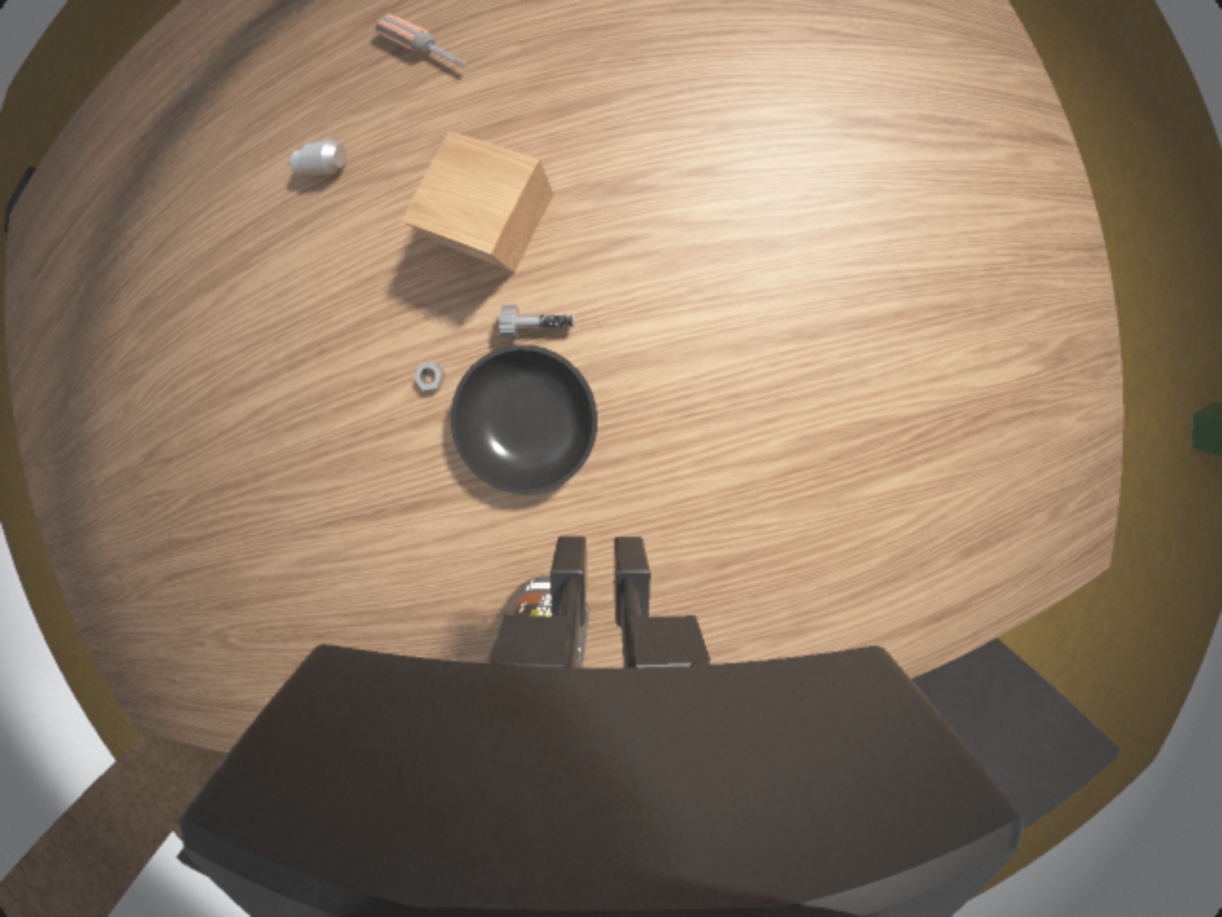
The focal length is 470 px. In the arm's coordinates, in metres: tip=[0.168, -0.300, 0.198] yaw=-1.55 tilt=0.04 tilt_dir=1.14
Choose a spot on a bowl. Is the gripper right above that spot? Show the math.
Bowl: pixel (524, 419)
Where the gripper would land: (609, 466)
Gap right in the image ≈ -0.051 m
Gap up in the image ≈ 0.028 m
Image right, in the arm's axes = (cos(yaw), sin(yaw)) = (cos(-1.55), sin(-1.55)) = (0.021, -1.000)
Image up, in the arm's axes = (-sin(yaw), cos(yaw)) = (1.000, 0.021)
Move = gap right · image right + gap up · image up = -0.051 · (0.021, -1.000) + 0.028 · (1.000, 0.021) = (0.027, 0.052) m
New position = tip + move = (0.168, -0.300) + (0.027, 0.052) = (0.195, -0.248) m
Distance to move = √(0.027² + 0.052²) = 0.059 m
Lined up (within 0.02 m)? 0.059 ≥ 0.02, so no
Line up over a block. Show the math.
Block: pixel (482, 199)
Where the gripper would land: (609, 466)
Gap right in the image ≈ -0.064 m
Gap up in the image ≈ 0.145 m
Image right, in the arm's axes = (cos(yaw), sin(yaw)) = (cos(-1.55), sin(-1.55)) = (0.021, -1.000)
Image up, in the arm's axes = (-sin(yaw), cos(yaw)) = (1.000, 0.021)
Move = gap right · image right + gap up · image up = -0.064 · (0.021, -1.000) + 0.145 · (1.000, 0.021) = (0.144, 0.067) m
New position = tip + move = (0.168, -0.300) + (0.144, 0.067) = (0.312, -0.233) m
Distance to move = √(0.144² + 0.067²) = 0.159 m
Lined up before the move (within 0.02 m)? 0.159 ≥ 0.02, so no
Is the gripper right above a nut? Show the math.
Nut: pixel (422, 375)
Where the gripper would land: (609, 466)
Gap right in the image ≈ -0.115 m
Gap up in the image ≈ 0.055 m
Image right, in the arm's axes = (cos(yaw), sin(yaw)) = (cos(-1.55), sin(-1.55)) = (0.021, -1.000)
Image up, in the arm's axes = (-sin(yaw), cos(yaw)) = (1.000, 0.021)
Move = gap right · image right + gap up · image up = -0.115 · (0.021, -1.000) + 0.055 · (1.000, 0.021) = (0.053, 0.116) m
New position = tip + move = (0.168, -0.300) + (0.053, 0.116) = (0.221, -0.184) m
Distance to move = √(0.053² + 0.116²) = 0.128 m
Lined up (within 0.02 m)? 0.128 ≥ 0.02, so no
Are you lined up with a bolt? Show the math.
Bolt: pixel (539, 321)
Where the gripper would land: (609, 466)
Gap right in the image ≈ -0.040 m
Gap up in the image ≈ 0.085 m
Image right, in the arm's axes = (cos(yaw), sin(yaw)) = (cos(-1.55), sin(-1.55)) = (0.021, -1.000)
Image up, in the arm's axes = (-sin(yaw), cos(yaw)) = (1.000, 0.021)
Move = gap right · image right + gap up · image up = -0.040 · (0.021, -1.000) + 0.085 · (1.000, 0.021) = (0.084, 0.042) m
New position = tip + move = (0.168, -0.300) + (0.084, 0.042) = (0.252, -0.258) m
Distance to move = √(0.084² + 0.042²) = 0.094 m
Lined up (within 0.02 m)? 0.094 ≥ 0.02, so no
